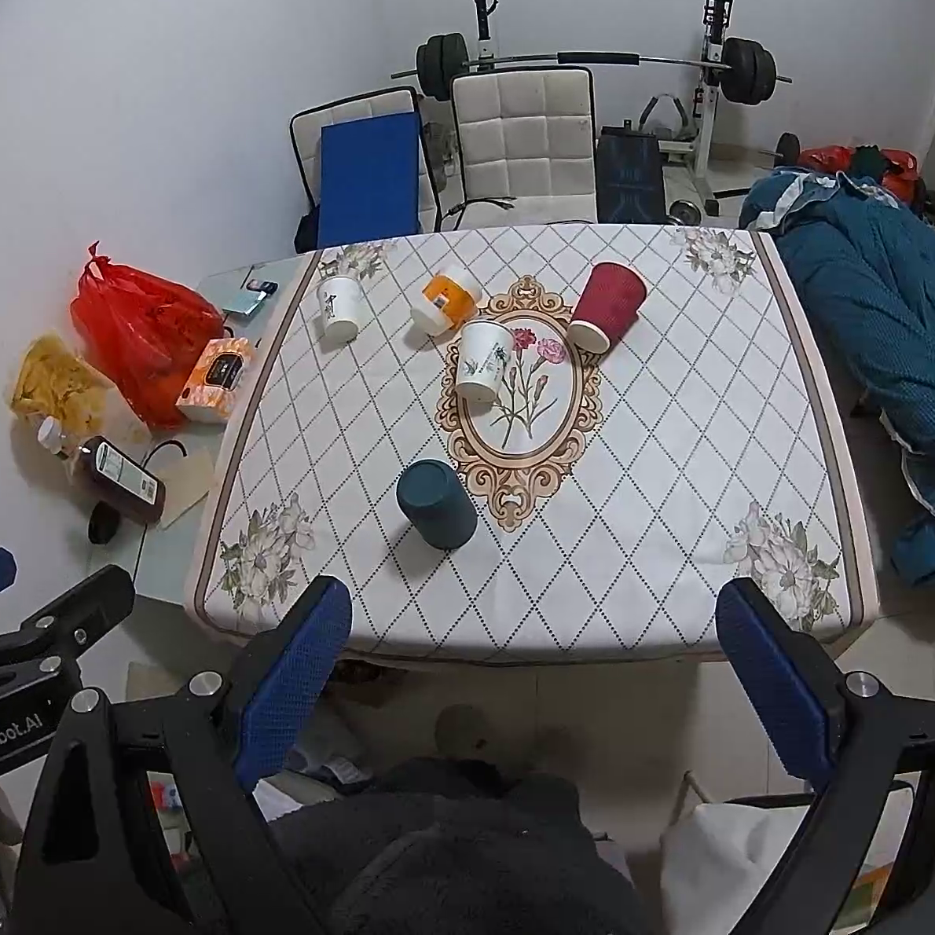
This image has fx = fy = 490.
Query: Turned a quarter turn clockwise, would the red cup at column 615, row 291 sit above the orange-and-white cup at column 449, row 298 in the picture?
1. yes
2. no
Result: 2
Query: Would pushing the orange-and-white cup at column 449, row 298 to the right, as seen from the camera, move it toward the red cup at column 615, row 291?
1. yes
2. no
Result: 1
